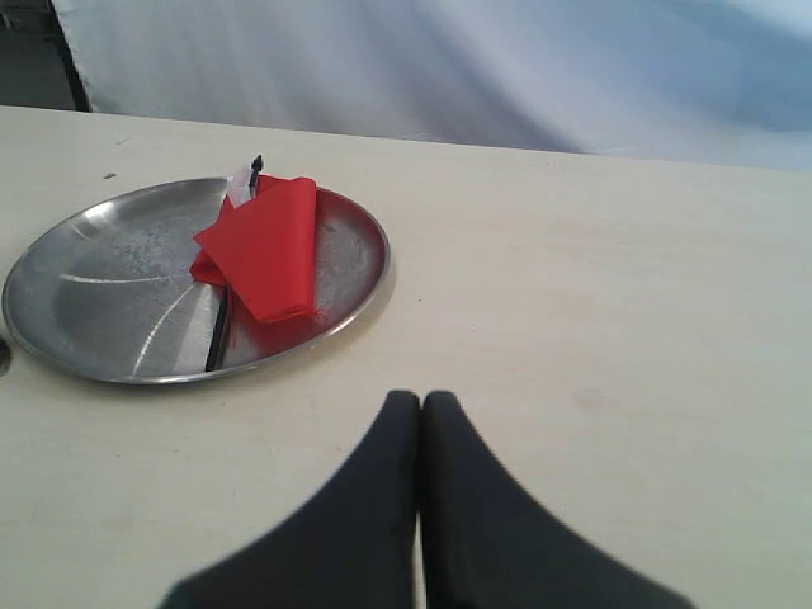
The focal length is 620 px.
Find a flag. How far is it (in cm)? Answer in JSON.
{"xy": [265, 241], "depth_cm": 42.3}
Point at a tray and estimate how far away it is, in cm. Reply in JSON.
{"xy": [103, 292], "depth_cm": 41.6}
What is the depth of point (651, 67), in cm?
74.9
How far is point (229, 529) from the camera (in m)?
0.287
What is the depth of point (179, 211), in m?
0.505
